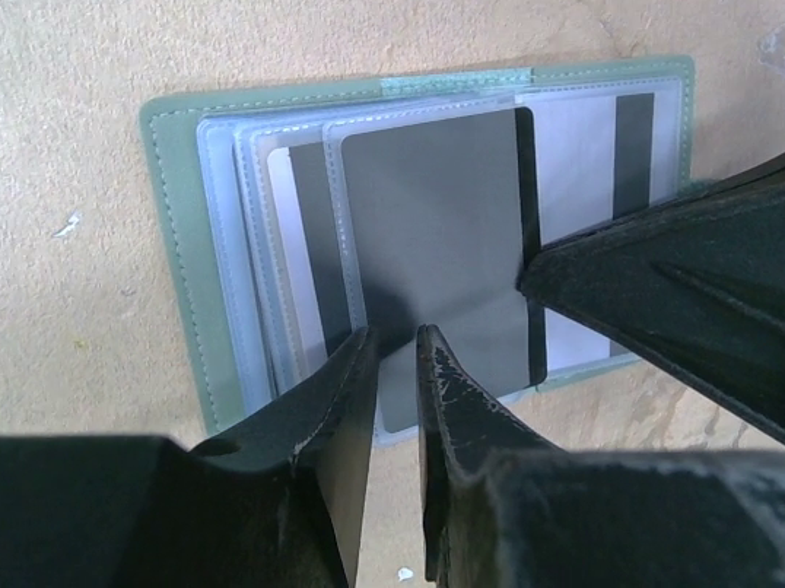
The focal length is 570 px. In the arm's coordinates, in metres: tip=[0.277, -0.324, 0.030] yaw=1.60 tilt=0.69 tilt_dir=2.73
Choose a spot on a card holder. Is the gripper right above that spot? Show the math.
Card holder: pixel (175, 254)
Going straight down, the gripper lands at: (380, 320)
Error right in the image ≈ -0.052 m
Error up in the image ≈ 0.023 m
Image right, in the arm's axes = (cos(yaw), sin(yaw)) = (cos(1.60), sin(1.60)) = (-0.029, 1.000)
Image up, in the arm's axes = (-sin(yaw), cos(yaw)) = (-1.000, -0.029)
Move = error right · image right + error up · image up = -0.052 · (-0.029, 1.000) + 0.023 · (-1.000, -0.029) = (-0.021, -0.053) m
Target = tip + move = (0.277, -0.324) + (-0.021, -0.053) = (0.256, -0.377) m
Length of the move = √((-0.021)² + (-0.053)²) = 0.057 m
Lined up (within 0.02 m)? 0.057 ≥ 0.02, so no
